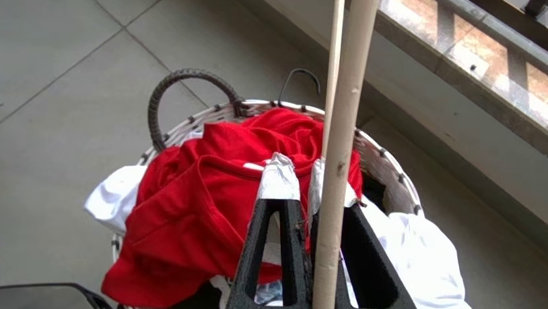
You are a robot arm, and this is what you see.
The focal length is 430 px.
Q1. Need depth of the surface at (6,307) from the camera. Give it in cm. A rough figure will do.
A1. 58 cm

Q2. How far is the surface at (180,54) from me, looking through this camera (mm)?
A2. 1043 mm

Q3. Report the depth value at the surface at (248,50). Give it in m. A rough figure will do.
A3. 1.03 m

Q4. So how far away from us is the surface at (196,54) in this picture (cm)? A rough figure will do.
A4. 104 cm

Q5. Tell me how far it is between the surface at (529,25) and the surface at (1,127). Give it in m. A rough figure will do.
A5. 1.06 m

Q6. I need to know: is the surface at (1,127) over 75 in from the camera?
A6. no

